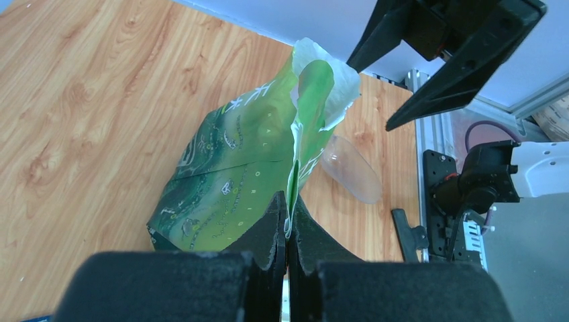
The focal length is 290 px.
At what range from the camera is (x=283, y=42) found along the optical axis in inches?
24.38

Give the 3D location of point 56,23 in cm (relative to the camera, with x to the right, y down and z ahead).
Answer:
(-35.3, -21.3, 43.5)

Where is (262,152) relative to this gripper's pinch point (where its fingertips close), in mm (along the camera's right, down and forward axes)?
(-19, -26, 68)

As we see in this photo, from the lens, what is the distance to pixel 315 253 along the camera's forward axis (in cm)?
7.5

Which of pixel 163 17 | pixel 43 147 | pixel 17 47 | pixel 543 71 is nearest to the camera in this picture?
pixel 43 147

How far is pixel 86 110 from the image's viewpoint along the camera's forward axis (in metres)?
0.397

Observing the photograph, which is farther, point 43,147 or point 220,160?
point 43,147

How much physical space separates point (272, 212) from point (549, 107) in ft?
2.799

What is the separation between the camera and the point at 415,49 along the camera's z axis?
11.21 inches

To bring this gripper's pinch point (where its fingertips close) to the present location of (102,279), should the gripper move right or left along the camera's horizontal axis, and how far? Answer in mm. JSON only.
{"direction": "left", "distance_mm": 19}

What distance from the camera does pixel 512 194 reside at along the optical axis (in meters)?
0.393

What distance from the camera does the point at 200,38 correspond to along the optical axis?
510mm

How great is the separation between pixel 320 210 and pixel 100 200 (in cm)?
29.8

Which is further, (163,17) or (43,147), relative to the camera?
(163,17)

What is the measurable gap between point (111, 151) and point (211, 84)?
18.3 centimetres

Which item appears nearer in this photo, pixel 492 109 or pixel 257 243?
pixel 257 243

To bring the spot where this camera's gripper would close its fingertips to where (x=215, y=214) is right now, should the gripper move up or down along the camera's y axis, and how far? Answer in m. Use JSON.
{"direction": "down", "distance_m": 0.023}

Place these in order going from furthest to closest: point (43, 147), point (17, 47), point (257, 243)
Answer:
1. point (17, 47)
2. point (43, 147)
3. point (257, 243)

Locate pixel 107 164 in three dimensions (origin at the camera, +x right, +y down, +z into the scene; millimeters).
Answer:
(-239, 1, 377)

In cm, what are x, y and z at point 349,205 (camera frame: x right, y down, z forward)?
(9.7, 6.7, 46.7)

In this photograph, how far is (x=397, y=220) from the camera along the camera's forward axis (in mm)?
476

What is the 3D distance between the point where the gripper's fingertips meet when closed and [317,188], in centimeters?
31.5

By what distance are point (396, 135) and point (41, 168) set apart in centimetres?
55.5

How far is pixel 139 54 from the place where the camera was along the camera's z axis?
45.9cm

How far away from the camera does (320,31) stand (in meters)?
0.612

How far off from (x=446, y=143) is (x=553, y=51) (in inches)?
11.02

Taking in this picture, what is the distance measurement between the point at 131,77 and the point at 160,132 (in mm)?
104
